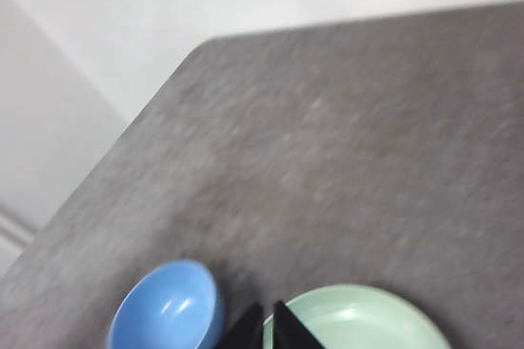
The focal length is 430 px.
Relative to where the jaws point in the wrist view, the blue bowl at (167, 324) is 23.0 cm down.
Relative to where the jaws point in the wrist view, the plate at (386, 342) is 17.0 cm down.
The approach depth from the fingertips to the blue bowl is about 31.7 cm.
